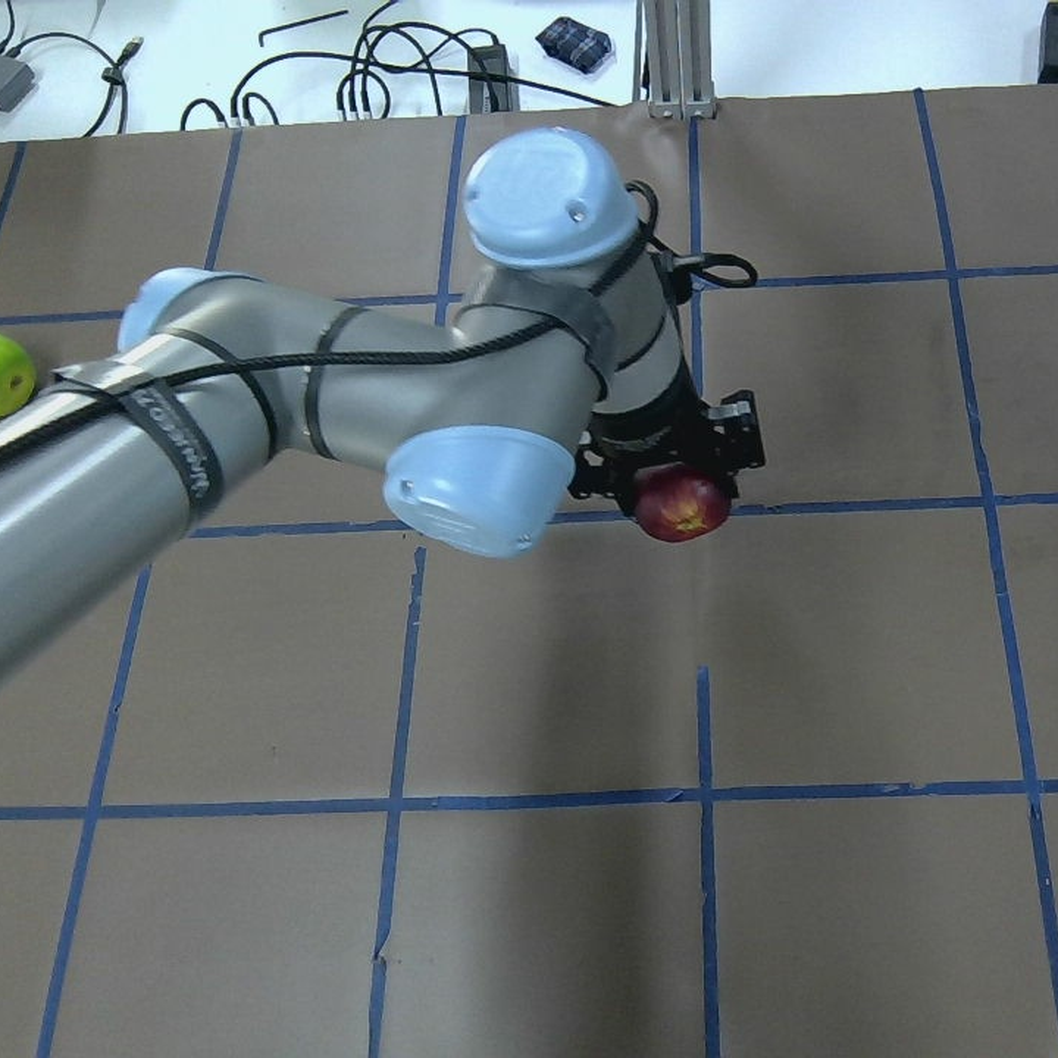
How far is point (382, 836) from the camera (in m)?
0.787
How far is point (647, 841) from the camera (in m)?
0.774
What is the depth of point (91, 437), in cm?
38.9
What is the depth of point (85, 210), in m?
1.063
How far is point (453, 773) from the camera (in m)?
0.801
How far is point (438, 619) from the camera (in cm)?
86.0
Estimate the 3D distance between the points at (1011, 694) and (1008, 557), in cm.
11.7
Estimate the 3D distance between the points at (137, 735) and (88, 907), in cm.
13.1
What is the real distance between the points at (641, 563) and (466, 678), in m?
0.171
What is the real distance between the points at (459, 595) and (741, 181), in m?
0.506
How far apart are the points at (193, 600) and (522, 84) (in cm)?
70.9
